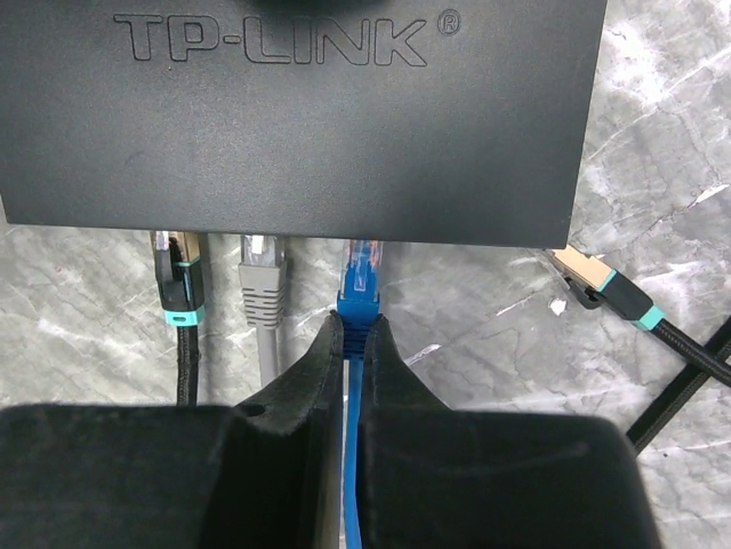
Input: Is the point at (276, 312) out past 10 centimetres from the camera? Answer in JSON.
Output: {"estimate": true}
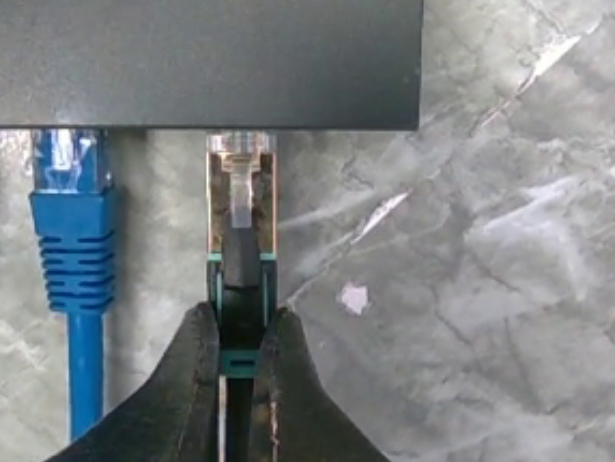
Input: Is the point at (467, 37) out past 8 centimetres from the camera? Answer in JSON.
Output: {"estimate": true}
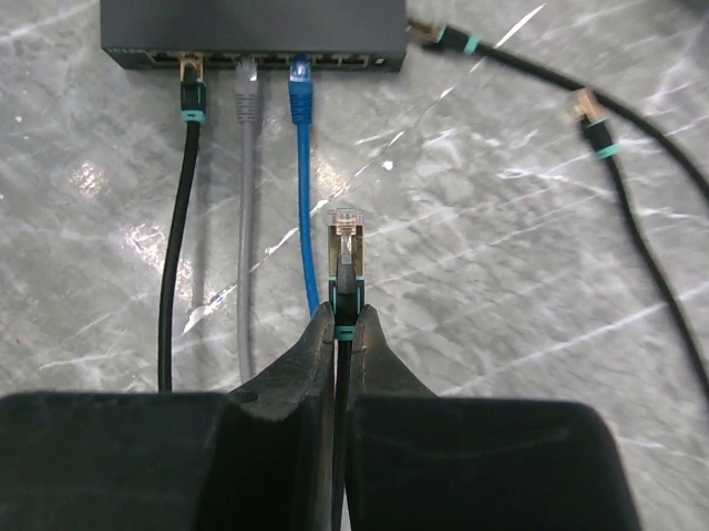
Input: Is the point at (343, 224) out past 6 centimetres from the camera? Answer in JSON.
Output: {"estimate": true}
